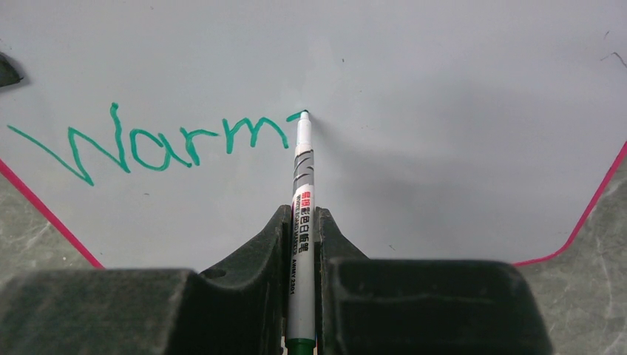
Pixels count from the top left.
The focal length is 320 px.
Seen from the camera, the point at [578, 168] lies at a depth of 24.8 centimeters.
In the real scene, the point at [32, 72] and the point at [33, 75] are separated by 0.2 centimeters, point to point.
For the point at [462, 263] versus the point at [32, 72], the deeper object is the point at [32, 72].
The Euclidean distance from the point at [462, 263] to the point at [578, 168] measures 28.3 centimeters.
